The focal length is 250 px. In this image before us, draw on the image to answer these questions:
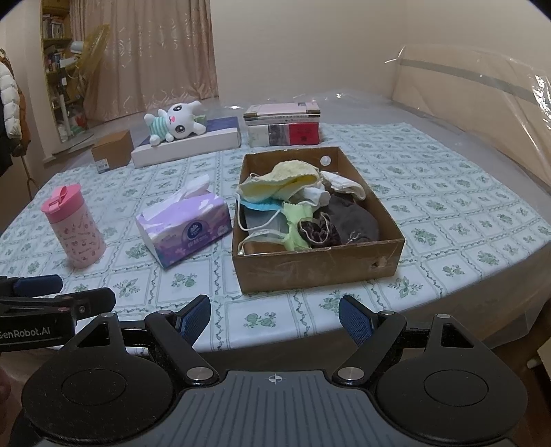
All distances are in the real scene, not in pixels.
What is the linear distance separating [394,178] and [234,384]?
0.609m

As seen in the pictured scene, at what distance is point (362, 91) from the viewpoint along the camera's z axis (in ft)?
4.827

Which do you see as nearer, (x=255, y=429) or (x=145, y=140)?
(x=255, y=429)

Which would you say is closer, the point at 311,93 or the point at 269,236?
the point at 269,236

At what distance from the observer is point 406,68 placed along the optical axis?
126.3 centimetres

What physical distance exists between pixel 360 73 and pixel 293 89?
48.3 cm

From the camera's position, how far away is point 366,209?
15.60 inches

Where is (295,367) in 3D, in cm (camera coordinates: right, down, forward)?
(2.6, 16.0, 29.2)

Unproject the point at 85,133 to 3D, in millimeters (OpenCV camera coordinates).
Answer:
(-1561, -865, 1574)

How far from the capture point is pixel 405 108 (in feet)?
4.254

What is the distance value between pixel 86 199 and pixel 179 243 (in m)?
0.473

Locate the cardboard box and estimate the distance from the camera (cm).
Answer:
[320,268], 30.1 cm

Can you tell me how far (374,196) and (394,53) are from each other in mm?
1663

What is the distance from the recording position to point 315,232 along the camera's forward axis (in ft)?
1.105

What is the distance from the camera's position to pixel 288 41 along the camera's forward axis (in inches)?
48.02

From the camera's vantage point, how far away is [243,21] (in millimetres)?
1100

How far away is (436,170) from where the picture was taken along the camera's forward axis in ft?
1.986

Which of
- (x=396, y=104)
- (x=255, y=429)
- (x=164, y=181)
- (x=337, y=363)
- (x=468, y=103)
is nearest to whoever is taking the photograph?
(x=255, y=429)
